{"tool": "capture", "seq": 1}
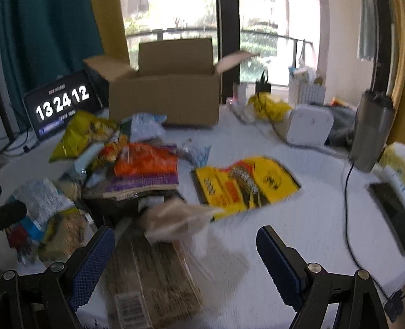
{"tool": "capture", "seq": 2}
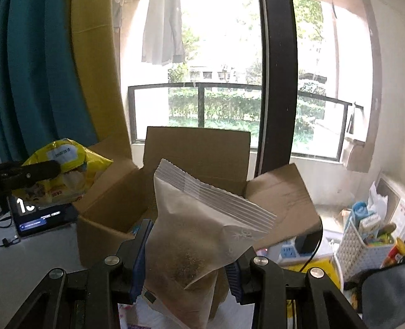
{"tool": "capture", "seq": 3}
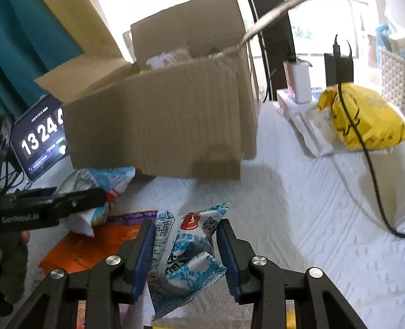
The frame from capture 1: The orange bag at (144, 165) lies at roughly 25.5 cm from the camera.
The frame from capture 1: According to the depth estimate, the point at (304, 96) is 45.4 cm from the camera.
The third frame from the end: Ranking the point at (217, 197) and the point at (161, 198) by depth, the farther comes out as the point at (217, 197).
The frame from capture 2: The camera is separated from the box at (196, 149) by 44.8 cm.
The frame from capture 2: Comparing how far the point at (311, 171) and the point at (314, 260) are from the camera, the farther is the point at (311, 171).
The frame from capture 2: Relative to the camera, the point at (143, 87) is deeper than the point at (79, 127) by 136.6 cm.
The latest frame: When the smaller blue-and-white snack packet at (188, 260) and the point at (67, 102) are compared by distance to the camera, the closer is the smaller blue-and-white snack packet at (188, 260).
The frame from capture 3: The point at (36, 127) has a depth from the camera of 35.5 cm.
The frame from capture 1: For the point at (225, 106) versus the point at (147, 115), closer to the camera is the point at (147, 115).
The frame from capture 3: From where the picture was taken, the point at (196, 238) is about 9.6 cm away.
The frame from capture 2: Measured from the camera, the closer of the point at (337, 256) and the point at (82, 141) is the point at (337, 256).
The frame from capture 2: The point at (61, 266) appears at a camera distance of 28.0 cm.
